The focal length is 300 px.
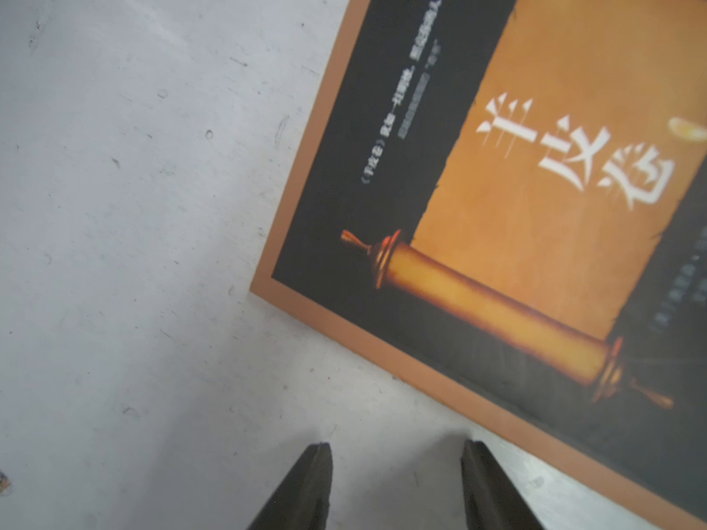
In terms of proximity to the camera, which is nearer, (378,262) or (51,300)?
(378,262)

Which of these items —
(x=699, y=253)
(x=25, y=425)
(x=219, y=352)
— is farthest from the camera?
(x=25, y=425)

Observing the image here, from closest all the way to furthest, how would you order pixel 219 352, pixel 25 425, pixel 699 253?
1. pixel 699 253
2. pixel 219 352
3. pixel 25 425

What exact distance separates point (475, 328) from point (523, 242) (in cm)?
2.8

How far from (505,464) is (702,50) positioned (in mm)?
124

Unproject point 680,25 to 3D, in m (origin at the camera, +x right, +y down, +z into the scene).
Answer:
(0.090, -0.062, 0.080)

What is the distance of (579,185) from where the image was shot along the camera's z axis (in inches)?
3.31

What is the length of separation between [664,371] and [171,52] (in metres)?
0.210

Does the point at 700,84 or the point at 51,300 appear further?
the point at 51,300

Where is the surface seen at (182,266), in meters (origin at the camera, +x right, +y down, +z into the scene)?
(-0.072, 0.001, 0.129)

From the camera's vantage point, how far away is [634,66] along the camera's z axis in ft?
0.269

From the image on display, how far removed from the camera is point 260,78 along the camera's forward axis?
0.123 m

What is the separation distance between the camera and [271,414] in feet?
0.372

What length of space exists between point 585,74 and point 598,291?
0.193 ft

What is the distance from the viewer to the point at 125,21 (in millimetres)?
145

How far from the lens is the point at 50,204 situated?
0.491 feet

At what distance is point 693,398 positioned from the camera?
0.247 feet

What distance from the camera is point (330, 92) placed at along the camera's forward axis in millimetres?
107

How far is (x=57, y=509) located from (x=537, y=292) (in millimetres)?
215

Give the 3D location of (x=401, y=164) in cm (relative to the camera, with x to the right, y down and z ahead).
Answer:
(1.6, -3.1, 9.8)

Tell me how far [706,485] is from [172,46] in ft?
0.774

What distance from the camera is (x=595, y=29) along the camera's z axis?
85 mm

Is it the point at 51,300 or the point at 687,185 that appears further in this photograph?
the point at 51,300
